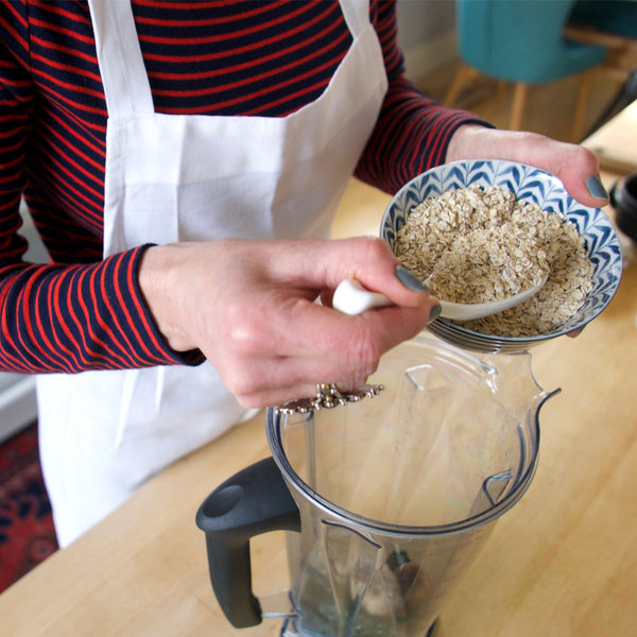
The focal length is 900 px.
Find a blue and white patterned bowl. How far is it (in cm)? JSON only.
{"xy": [537, 194], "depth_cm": 48.1}
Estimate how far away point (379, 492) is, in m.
0.509
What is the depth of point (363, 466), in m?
0.510
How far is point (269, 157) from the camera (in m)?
0.514
